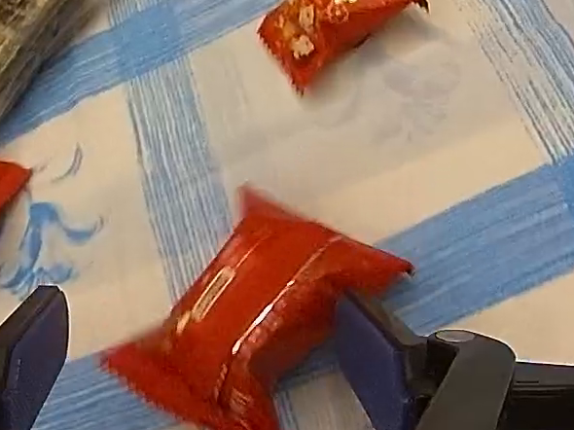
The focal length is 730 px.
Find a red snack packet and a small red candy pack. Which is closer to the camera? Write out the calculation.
Red snack packet: pixel (259, 320), depth ≈ 16.4 cm
Small red candy pack: pixel (333, 15), depth ≈ 20.6 cm
Depths: 16.4 < 20.6
Closer: red snack packet
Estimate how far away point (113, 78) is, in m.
0.26
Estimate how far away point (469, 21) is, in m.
0.21
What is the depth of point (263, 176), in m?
0.21
